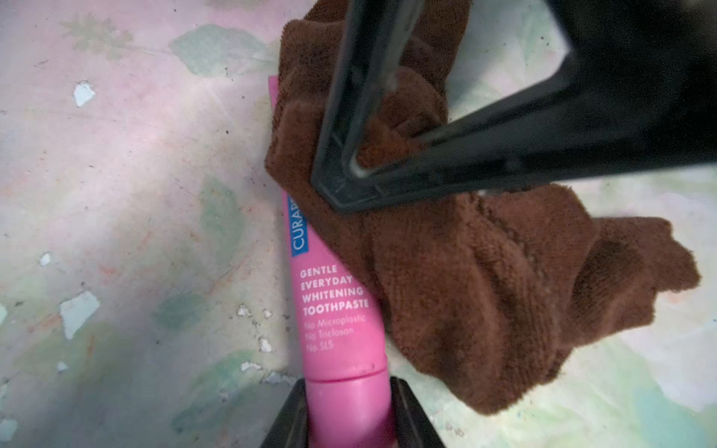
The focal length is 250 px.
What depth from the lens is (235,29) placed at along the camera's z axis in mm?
127

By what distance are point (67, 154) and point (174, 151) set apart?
1.74 inches

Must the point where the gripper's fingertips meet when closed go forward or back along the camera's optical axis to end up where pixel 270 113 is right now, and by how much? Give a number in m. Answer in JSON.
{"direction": "forward", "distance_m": 0.024}

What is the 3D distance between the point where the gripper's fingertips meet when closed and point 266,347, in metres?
0.035

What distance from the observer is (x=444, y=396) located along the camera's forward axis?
0.099 meters

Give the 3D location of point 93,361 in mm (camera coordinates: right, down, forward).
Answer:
(-97, 43, 94)

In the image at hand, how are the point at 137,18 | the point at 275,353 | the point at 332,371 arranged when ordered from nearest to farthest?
1. the point at 332,371
2. the point at 275,353
3. the point at 137,18

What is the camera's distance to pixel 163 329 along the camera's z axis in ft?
0.319

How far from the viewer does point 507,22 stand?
0.467ft

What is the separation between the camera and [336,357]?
7.8 centimetres

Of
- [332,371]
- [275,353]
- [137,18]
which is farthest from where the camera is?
[137,18]

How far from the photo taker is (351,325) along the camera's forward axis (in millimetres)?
80

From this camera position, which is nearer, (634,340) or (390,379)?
(390,379)

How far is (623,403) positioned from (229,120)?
208mm

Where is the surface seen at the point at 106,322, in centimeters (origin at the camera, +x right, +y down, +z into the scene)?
(-9.4, 3.0, 9.6)

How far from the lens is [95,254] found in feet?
0.332

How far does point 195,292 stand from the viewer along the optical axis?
101 millimetres

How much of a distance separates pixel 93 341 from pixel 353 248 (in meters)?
0.105

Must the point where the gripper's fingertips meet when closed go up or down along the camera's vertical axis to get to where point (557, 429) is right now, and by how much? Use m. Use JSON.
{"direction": "down", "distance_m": 0.022}

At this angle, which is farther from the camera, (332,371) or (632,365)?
(632,365)

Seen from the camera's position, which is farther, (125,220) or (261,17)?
(261,17)

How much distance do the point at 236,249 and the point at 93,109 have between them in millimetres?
91

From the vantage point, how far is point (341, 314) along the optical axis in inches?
3.15

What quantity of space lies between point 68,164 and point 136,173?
2.8 centimetres

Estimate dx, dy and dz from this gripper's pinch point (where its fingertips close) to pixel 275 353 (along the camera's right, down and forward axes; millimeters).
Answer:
(-30, -8, 3)

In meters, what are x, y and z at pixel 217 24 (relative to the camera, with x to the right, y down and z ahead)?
(-0.067, -0.101, 0.127)

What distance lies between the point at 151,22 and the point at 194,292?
0.421 ft
